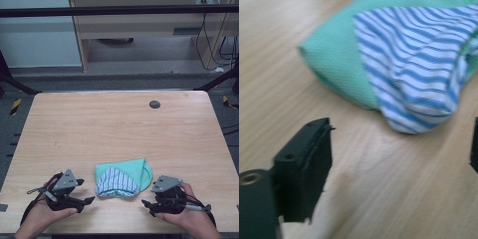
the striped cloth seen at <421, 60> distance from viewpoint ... 148 millimeters
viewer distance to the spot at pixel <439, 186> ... 129 millimeters
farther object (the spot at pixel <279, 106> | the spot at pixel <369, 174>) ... the spot at pixel <279, 106>
